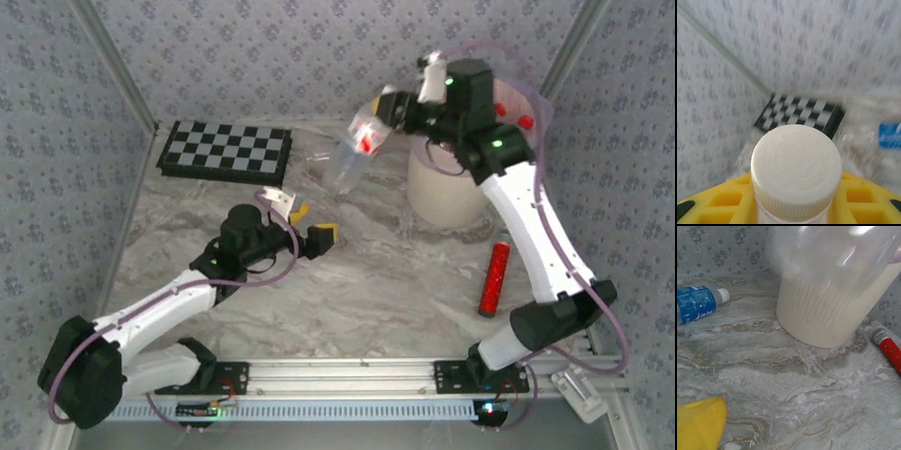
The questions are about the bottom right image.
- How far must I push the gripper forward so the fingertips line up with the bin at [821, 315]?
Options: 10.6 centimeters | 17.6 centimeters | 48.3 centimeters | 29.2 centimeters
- 29.2 centimeters
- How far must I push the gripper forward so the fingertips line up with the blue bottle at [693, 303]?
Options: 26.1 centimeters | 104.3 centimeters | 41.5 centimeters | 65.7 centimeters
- 26.1 centimeters
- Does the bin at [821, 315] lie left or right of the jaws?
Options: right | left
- right
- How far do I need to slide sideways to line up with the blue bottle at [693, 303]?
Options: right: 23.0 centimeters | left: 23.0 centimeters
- left: 23.0 centimeters
